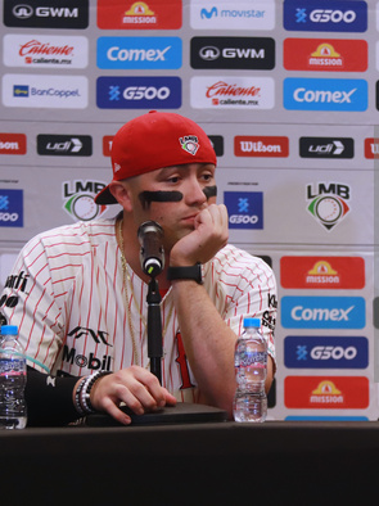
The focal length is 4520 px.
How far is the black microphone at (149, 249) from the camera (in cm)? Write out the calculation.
Edges: (149, 220), (154, 277)
Actual size across the line of sight ~ 11.7 cm
Apparent size = sqrt((154 - 149)**2 + (277 - 220)**2) = 57 px
Depth = focal length * actual size / apparent size = 4520 * 11.7 / 57 = 927.8 cm
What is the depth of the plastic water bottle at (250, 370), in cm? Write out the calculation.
Edges: (252, 317), (249, 422)
Actual size across the line of sight ~ 21.6 cm
Apparent size = sqrt((252 - 249)**2 + (422 - 317)**2) = 105 px
Depth = focal length * actual size / apparent size = 4520 * 21.6 / 105 = 929.8 cm
